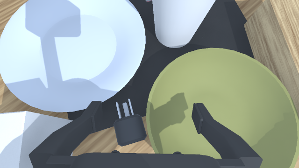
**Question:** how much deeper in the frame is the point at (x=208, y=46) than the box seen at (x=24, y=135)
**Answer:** 10.5 cm

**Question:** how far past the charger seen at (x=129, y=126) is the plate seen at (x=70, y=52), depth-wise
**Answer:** 5.4 cm

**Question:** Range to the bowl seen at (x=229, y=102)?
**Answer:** 18.9 cm

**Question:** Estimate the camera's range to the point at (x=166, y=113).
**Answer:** 17.7 cm

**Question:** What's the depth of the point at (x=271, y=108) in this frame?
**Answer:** 17.0 cm

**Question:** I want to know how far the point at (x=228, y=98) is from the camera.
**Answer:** 19.0 cm

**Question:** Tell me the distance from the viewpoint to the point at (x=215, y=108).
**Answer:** 18.7 cm

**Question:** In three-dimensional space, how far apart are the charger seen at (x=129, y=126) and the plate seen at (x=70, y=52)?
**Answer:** 12.3 cm

